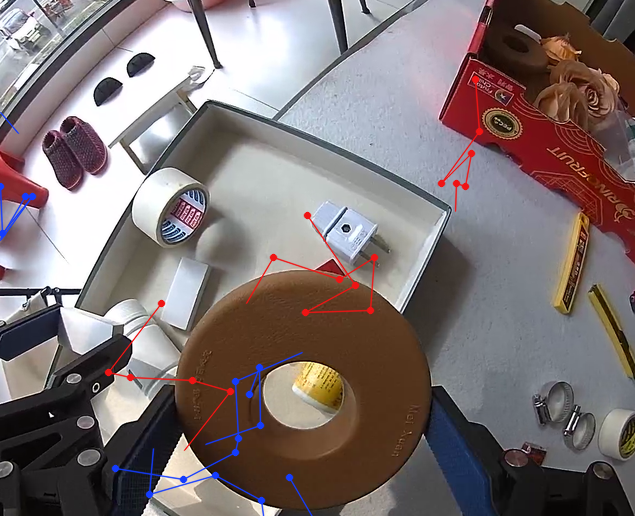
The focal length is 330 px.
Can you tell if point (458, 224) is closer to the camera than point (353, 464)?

No.

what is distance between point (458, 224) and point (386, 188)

~67 mm

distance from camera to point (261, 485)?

Somewhere near 89 mm.

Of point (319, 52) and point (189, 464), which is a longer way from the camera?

The farther one is point (319, 52).

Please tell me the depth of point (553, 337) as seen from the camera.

It's about 220 mm away.

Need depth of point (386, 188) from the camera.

The camera is 229 mm from point (386, 188).

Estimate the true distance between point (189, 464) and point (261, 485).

About 157 mm.

